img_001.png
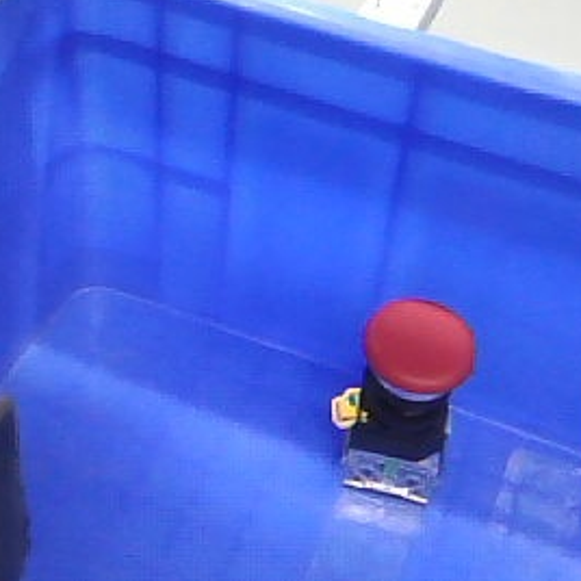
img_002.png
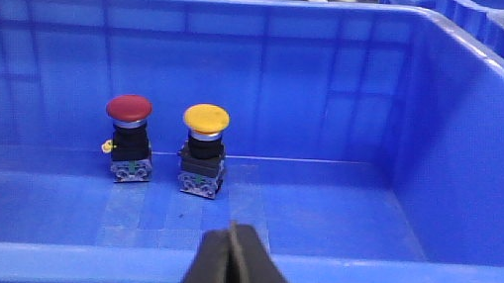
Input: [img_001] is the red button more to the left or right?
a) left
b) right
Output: b
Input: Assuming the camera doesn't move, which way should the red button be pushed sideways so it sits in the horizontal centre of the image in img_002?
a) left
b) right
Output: b
